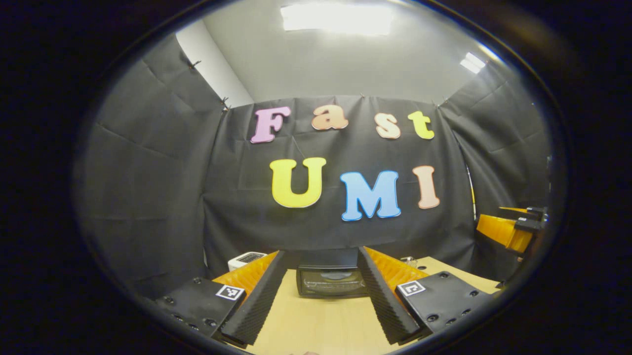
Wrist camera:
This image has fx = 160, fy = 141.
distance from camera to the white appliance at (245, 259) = 62.8 centimeters.
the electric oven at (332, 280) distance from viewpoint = 50.7 centimeters.
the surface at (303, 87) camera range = 235.2 centimeters.
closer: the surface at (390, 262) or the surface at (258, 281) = The surface at (258, 281).
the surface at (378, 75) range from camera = 188.0 centimeters.
